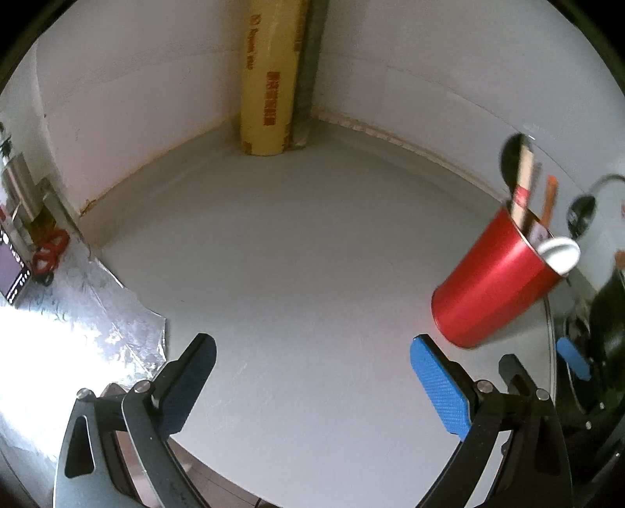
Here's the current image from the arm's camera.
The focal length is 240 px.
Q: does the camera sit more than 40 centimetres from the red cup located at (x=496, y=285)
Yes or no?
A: No
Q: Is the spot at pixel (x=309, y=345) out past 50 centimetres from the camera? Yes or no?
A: No
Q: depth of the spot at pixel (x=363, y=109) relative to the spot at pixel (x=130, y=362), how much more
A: 22.9 centimetres
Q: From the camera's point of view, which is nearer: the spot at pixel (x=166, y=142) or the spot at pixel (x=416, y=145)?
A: The spot at pixel (x=166, y=142)
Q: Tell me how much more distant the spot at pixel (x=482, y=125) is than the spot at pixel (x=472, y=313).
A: 11.5 centimetres
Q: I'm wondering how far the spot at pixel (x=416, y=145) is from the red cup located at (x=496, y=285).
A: 34.4 centimetres
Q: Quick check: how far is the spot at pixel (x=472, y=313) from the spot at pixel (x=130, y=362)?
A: 30.0 centimetres
